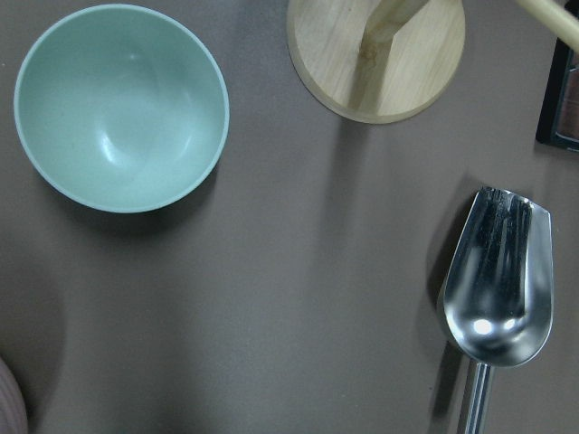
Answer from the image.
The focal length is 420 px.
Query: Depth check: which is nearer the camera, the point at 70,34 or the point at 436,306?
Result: the point at 70,34
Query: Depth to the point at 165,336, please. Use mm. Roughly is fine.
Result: roughly 337 mm
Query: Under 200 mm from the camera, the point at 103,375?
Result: no
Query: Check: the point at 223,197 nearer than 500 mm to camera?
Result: yes
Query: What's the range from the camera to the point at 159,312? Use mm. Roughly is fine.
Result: roughly 336 mm
